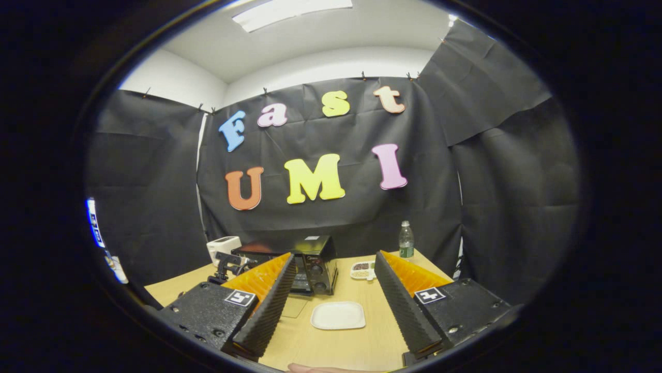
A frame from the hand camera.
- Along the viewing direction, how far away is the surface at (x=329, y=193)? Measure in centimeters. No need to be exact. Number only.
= 103
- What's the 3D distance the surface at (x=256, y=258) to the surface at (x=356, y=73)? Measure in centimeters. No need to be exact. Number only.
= 178
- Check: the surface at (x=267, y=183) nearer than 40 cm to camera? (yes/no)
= no
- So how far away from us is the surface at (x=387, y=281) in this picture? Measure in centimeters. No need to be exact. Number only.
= 11
